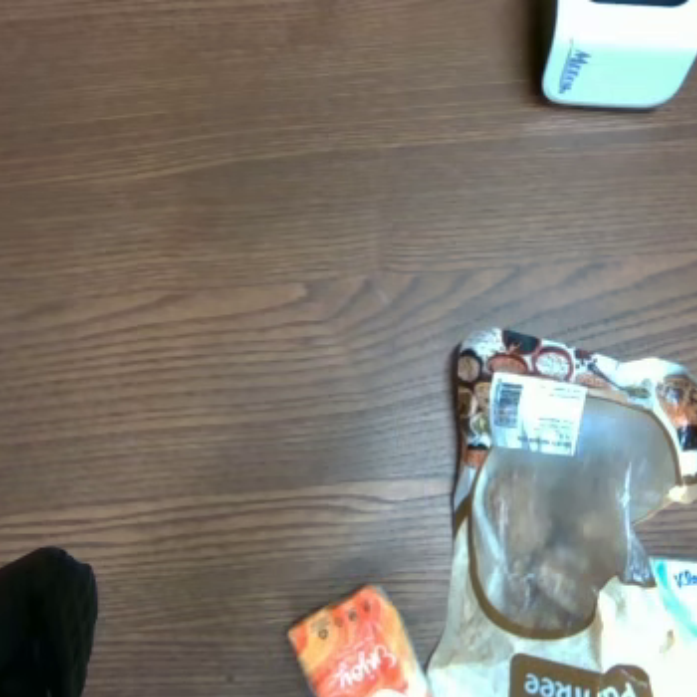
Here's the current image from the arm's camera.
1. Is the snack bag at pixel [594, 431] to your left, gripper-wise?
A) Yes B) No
B) No
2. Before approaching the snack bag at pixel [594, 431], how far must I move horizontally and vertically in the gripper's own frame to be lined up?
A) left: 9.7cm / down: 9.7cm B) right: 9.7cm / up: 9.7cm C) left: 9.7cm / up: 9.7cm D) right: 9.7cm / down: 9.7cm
D) right: 9.7cm / down: 9.7cm
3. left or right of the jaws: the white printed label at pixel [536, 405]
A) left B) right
B) right
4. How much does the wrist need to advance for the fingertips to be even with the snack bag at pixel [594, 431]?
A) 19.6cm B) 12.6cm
A) 19.6cm
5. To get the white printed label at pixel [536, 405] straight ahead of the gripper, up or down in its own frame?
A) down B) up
A) down
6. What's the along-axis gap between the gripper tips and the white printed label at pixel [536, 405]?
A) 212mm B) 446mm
A) 212mm
